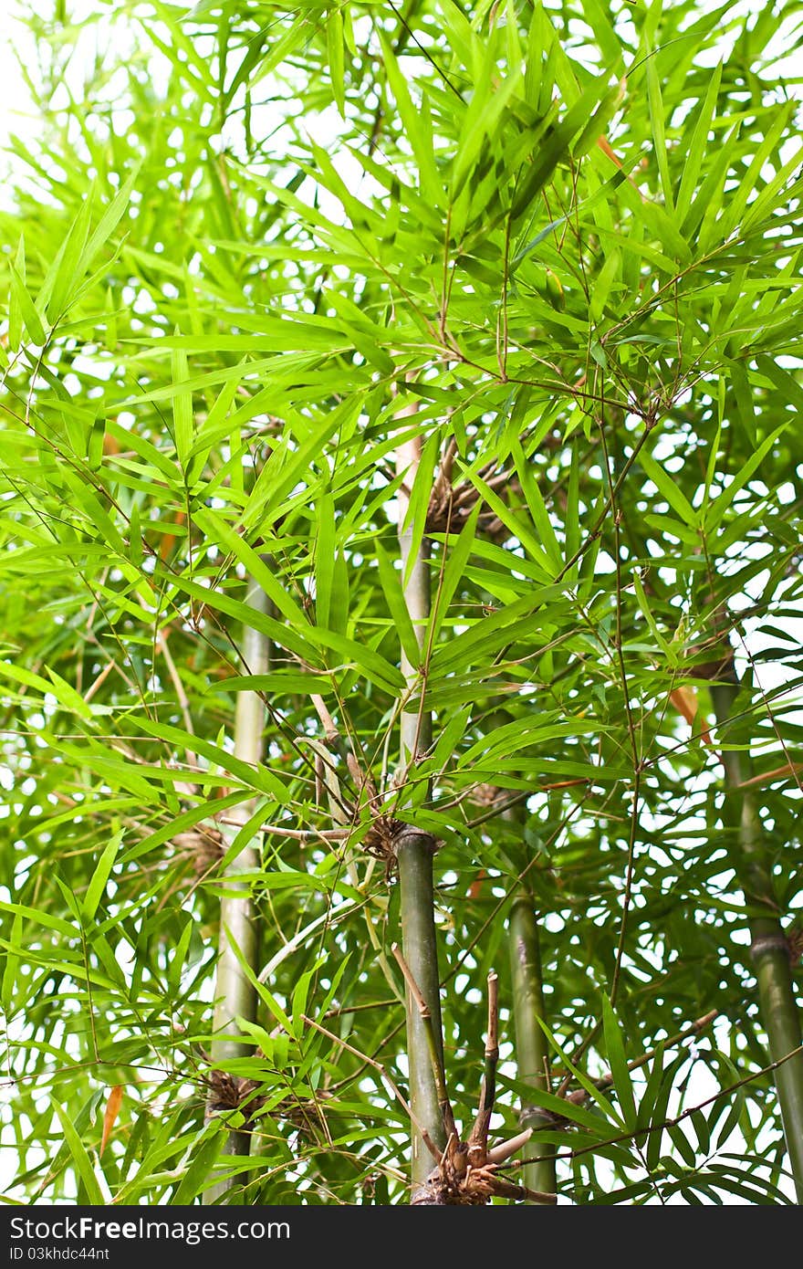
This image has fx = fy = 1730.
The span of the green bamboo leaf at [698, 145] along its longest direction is 0.2 m.
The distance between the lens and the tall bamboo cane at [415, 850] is 2.2 m.
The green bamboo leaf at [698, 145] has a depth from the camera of 2.0 m.
